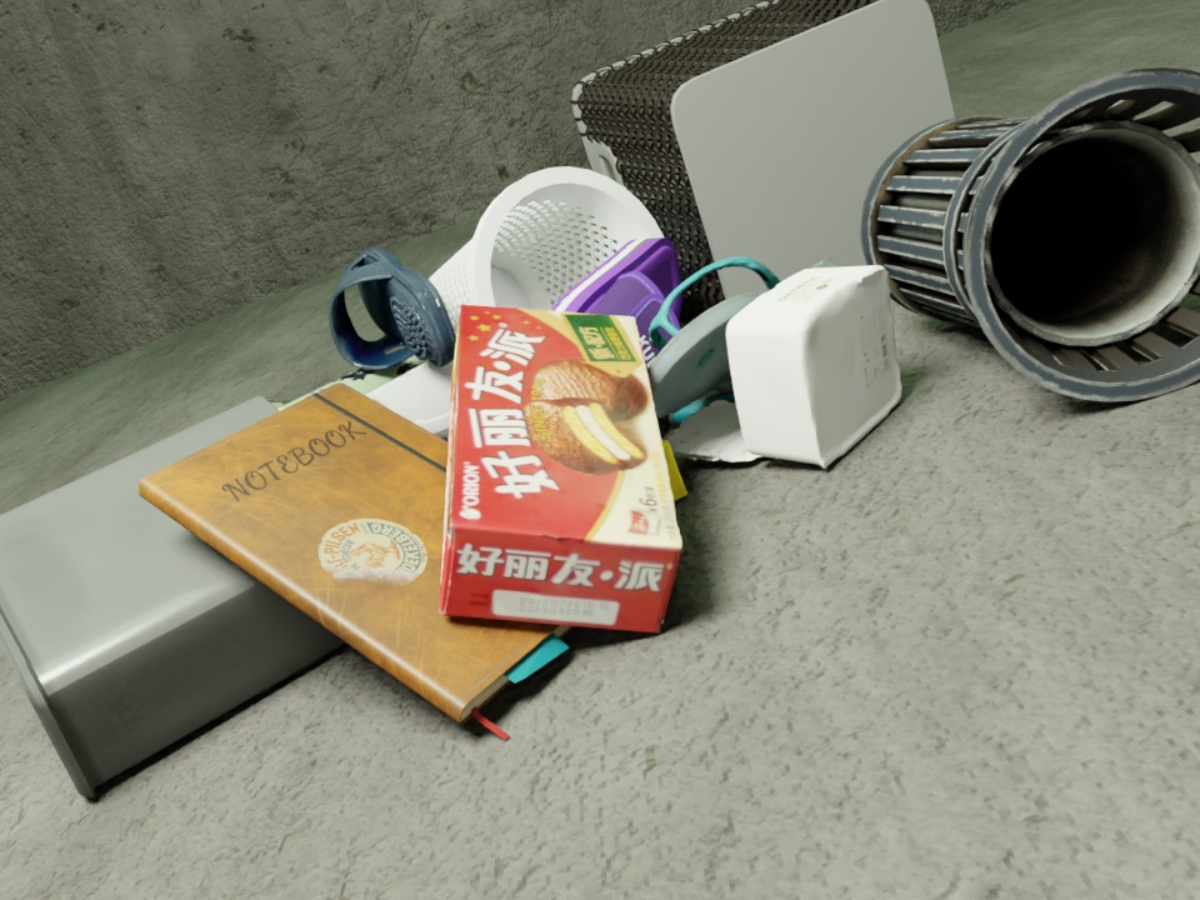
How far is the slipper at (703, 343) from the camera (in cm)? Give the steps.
Edge pixels: (735, 257), (663, 418)
True span parallel to the image plane ≈ 12.3 cm
Span in pixels = √((735 − 663)² + (418 − 257)²) = 176 px
Focal length ≈ 1150 px
Depth = focal length × true span / span in pixels = 1150 × 12.3 / 176 = 80.4 cm
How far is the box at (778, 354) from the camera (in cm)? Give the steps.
Edge pixels: (683, 423), (882, 421)
True span parallel to the image plane ≈ 12.6 cm
Span in pixels = √((882 − 683)² + (423 − 421)²) = 199 px
Depth = focal length × true span / span in pixels = 1150 × 12.6 / 199 = 72.8 cm
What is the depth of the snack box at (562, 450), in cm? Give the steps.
Edge pixels: (560, 313), (560, 625)
True span parallel to the image plane ≈ 17.6 cm
Span in pixels = 625 − 313 = 312 px
Depth = focal length × true span / span in pixels = 1150 × 17.6 / 312 = 64.9 cm
